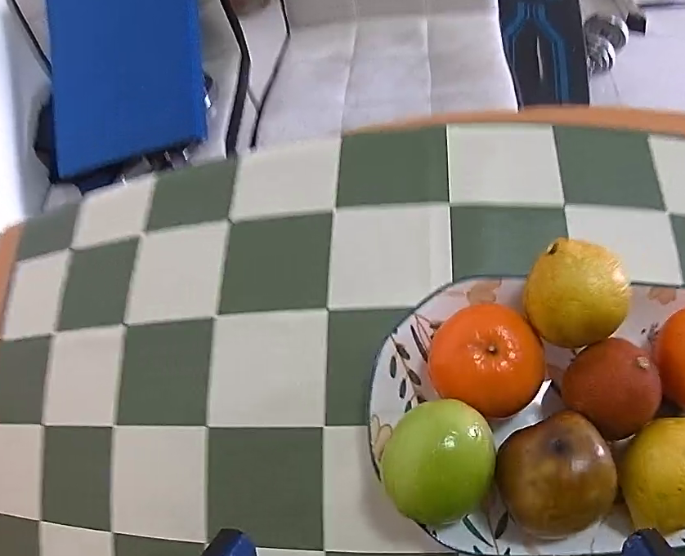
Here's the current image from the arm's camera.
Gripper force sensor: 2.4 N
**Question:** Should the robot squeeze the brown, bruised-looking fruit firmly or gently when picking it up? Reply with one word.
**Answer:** Gently

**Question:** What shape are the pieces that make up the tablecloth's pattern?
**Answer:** Roughly square checks

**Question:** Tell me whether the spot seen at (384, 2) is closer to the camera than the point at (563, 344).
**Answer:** No.

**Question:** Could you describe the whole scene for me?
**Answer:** A plate with a floral design holds a mix of green, orange, yellow, reddish and brown fruit on a table with a green and white checked covering. Beyond the table's edge there is a pale cushioned seat and a blue panel.

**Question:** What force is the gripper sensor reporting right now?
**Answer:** The gripper force sensor reads 2.4 N.

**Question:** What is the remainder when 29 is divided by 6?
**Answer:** The remainder is 5, because 6 times 4 is 24 and 29 minus 24 is 5.

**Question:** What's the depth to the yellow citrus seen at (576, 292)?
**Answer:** About 0.221 m.

